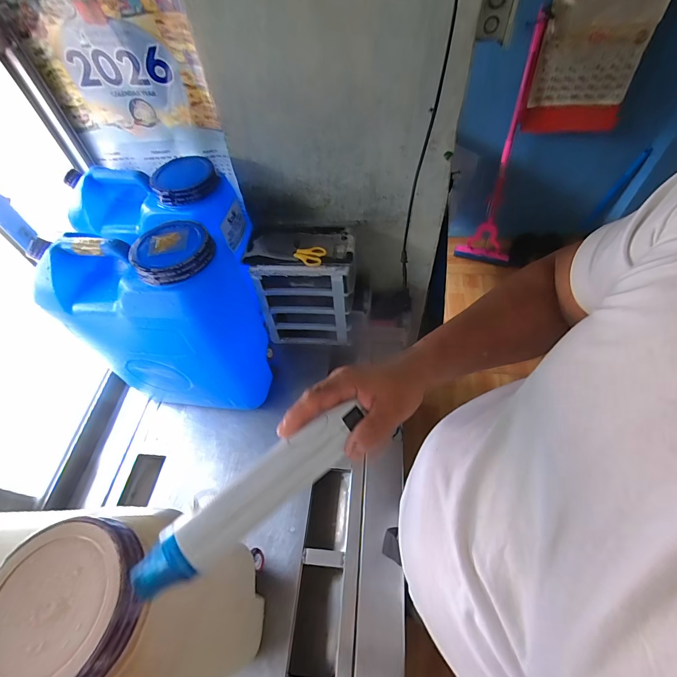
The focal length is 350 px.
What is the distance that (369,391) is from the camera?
322 millimetres

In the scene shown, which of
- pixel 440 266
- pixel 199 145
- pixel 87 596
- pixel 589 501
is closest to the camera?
pixel 589 501

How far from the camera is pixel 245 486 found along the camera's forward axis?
281 millimetres

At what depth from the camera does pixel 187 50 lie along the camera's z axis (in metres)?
0.605

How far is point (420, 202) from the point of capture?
2.502 ft

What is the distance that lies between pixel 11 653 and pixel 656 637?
397 millimetres

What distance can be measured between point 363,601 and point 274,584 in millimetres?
240

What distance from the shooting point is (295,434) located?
304mm

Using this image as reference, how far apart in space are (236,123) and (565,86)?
66.01 inches

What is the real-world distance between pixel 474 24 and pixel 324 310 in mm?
571

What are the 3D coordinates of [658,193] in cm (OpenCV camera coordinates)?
(23.2, -10.5, 25.7)

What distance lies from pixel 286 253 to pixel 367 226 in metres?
0.200

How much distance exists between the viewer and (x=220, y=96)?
62.7cm

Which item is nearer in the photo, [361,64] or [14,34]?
[361,64]

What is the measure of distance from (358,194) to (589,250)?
20.63 inches

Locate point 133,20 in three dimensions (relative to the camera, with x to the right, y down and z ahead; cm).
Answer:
(-34.3, -53.2, 59.2)

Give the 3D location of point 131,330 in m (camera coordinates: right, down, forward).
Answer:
(-0.350, -0.013, 0.599)

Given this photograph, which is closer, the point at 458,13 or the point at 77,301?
the point at 458,13

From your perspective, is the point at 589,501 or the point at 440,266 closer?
the point at 589,501

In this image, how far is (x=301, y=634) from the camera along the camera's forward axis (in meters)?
0.634

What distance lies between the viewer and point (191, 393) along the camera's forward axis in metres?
0.754

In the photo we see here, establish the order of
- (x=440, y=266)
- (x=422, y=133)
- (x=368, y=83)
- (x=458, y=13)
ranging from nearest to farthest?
(x=458, y=13) < (x=368, y=83) < (x=422, y=133) < (x=440, y=266)

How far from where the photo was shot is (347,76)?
21.80 inches
